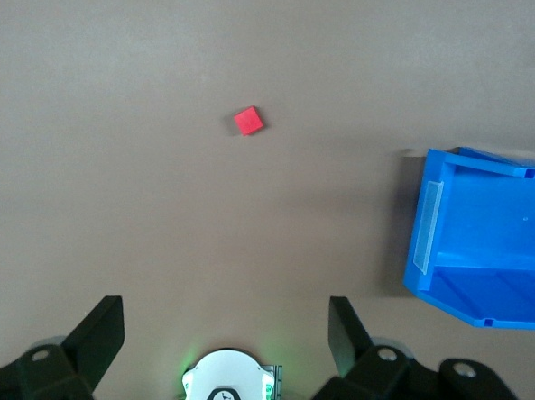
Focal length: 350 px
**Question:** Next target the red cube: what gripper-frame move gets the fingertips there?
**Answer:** 1.1 centimetres to the right, 12.9 centimetres up, 39.5 centimetres forward

